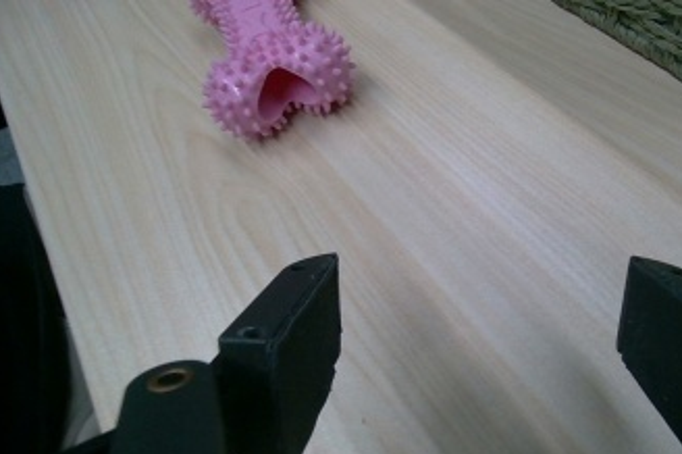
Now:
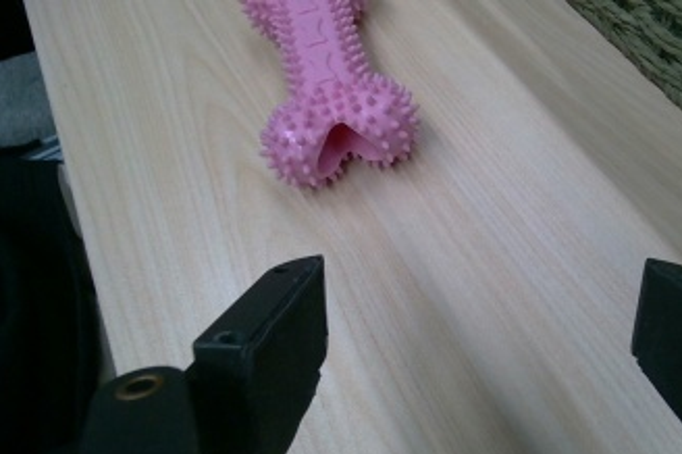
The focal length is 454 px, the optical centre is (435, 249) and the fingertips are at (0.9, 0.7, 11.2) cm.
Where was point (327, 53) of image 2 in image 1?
[261, 13]
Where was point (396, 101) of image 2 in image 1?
[326, 40]
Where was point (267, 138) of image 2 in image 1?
[207, 88]
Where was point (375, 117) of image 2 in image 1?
[307, 55]
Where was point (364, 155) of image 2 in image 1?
[305, 101]
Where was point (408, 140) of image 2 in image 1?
[343, 78]
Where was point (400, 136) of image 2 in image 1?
[334, 73]
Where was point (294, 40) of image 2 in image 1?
[230, 8]
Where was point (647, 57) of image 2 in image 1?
out of view
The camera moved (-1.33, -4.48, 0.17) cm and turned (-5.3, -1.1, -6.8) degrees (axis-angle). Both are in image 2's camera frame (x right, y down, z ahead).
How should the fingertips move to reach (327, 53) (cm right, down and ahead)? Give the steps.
In image 1: (261, 13)
Lens distortion: small
Without the rotation = (261, 13) rotated by (5.3, 1.1, 6.8) degrees = (294, -61)
Disparity in y = -61 - 53 = -114 px
Pixels from centre = -61 - 249 = -310 px
Depth = (focal length · move down - pixels from centre · move ahead) / disparity = (454 · (-4.48) - (-310) · 0.17) / (-114) = (-2033.92 - (-52.7)) / (-114) = -1981.22 / (-114) = 17.4 cm
Right of the camera = (x - centre x) · depth / focal length = (327 - 435) · 17.4 / 454 = -4.1 cm
Down from the camera = (y - centre y) · depth / focal length = (53 - 249) · 17.4 / 454 = -7.5 cm
Offset = (right, down, depth) - fingertips = (-4.1, -7.5, 17.4) - (0.9, 0.7, 11.2) = (-5.0, -8.2, 6.2) cm
Between the fingers? no
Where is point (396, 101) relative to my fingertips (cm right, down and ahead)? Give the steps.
In image 1: (326, 40)
Lens distortion: small
Without the rotation = (326, 40) rotated by (5.3, 1.1, 6.8) degrees = (359, -24)
Disparity in y = -24 - 101 = -125 px
Pixels from centre = -24 - 249 = -273 px
Depth = (focal length · move down - pixels from centre · move ahead) / disparity = (454 · (-4.48) - (-273) · 0.17) / (-125) = (-2033.92 - (-46.41)) / (-125) = -1987.51 / (-125) = 15.9 cm
Right of the camera = (x - centre x) · depth / focal length = (396 - 435) · 15.9 / 454 = -1.4 cm
Down from the camera = (y - centre y) · depth / focal length = (101 - 249) · 15.9 / 454 = -5.2 cm
Offset = (right, down, depth) - fingertips = (-1.4, -5.2, 15.9) - (0.9, 0.7, 11.2) = (-2.3, -5.9, 4.7) cm
Between the fingers? no
